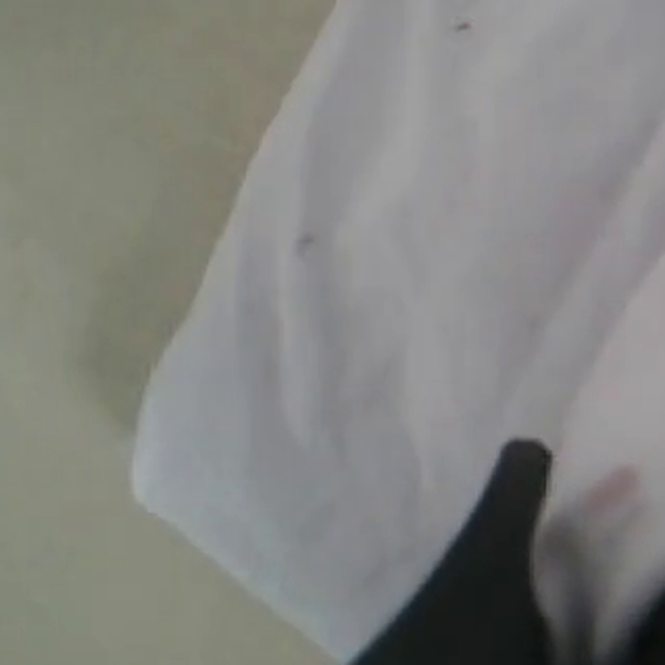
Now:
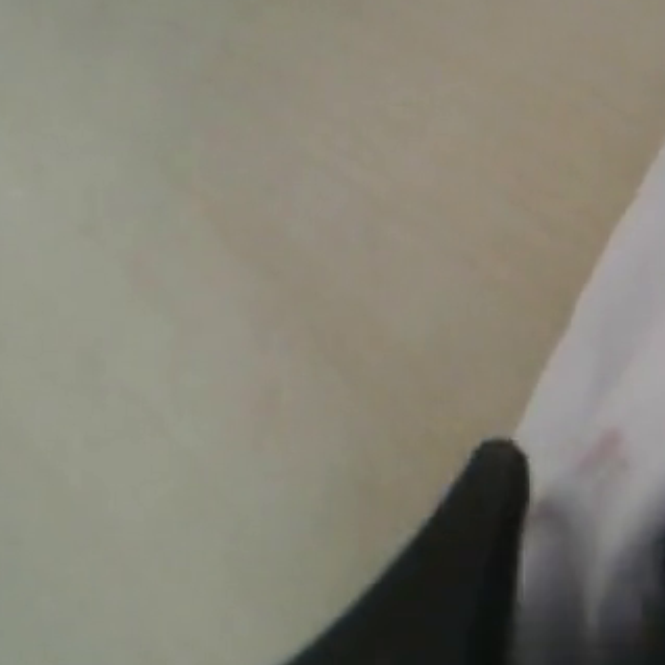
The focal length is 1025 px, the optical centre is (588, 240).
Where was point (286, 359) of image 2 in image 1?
[39, 250]
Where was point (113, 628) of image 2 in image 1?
out of view
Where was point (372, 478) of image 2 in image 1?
[105, 335]
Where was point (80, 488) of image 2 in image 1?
out of view
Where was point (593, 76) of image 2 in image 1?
[266, 16]
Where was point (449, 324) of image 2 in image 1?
[162, 211]
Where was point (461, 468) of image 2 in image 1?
on the gripper
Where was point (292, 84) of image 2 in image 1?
[43, 29]
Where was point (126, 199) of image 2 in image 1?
out of view
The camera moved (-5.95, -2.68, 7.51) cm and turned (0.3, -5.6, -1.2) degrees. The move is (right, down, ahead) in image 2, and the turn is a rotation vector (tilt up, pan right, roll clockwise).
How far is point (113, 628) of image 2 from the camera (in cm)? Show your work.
Same point in image 1: out of view, so can't triangulate
Depth ≈ 26.3 cm
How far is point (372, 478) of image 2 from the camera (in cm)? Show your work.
Same point in image 1: (105, 335)
Lens distortion: small
Without the rotation = (105, 335) rotated by (-0.3, 5.6, 1.2) degrees = (220, 328)
Disparity in x = 220 - 372 = -152 px
Pixels from centre = 220 - 588 = -368 px
Depth = (focal length × move right - pixels from centre × move ahead) / disparity = (1025 × (-5.95) - (-368) × 7.51) / (-152) = (-6098.75 - (-2763.68)) / (-152) = -3335.07 / (-152) = 21.9 cm
